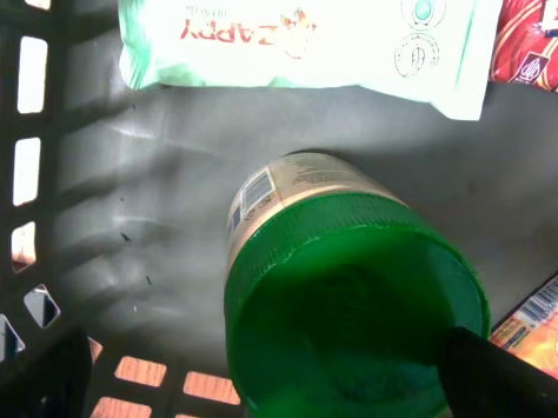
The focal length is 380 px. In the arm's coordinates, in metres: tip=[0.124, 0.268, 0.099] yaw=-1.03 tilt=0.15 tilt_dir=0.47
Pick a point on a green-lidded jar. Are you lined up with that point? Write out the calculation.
Green-lidded jar: pixel (351, 286)
Going straight down, the gripper lands at: (258, 347)
Gap right in the picture ≈ 0.020 m
Gap up in the picture ≈ 0.020 m
Picture right, in the arm's axes = (cos(yaw), sin(yaw)) = (cos(-1.03), sin(-1.03)) = (0.515, -0.857)
Picture up, in the arm's axes = (-sin(yaw), cos(yaw)) = (0.857, 0.515)
Move = gap right * picture right + gap up * picture up = 0.020 * (0.515, -0.857) + 0.020 * (0.857, 0.515) = (0.027, -0.007) m
New position = tip + move = (0.124, 0.268) + (0.027, -0.007) = (0.151, 0.261) m
Length of the move = sqrt(0.027^2 + (-0.007)^2) = 0.028 m
Lined up (within 0.02 m)? 0.028 >= 0.02, so no
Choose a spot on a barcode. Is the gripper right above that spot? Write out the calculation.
Barcode: pixel (539, 306)
Going straight down, the gripper lands at: (258, 347)
Gap right in the picture ≈ 0.127 m
Gap up in the picture ≈ -0.030 m, after correcting for the viewing angle (in raw pixels, the point is above the landing spot)
Picture right, in the arm's axes = (cos(yaw), sin(yaw)) = (cos(-1.03), sin(-1.03)) = (0.515, -0.857)
Picture up, in the arm's axes = (-sin(yaw), cos(yaw)) = (0.857, 0.515)
Move = gap right * picture right + gap up * picture up = 0.127 * (0.515, -0.857) + (-0.030) * (0.857, 0.515) = (0.040, -0.124) m
New position = tip + move = (0.124, 0.268) + (0.040, -0.124) = (0.164, 0.144) m
Length of the move = sqrt(0.040^2 + (-0.124)^2) = 0.130 m
Lined up (within 0.02 m)? 0.130 >= 0.02, so no
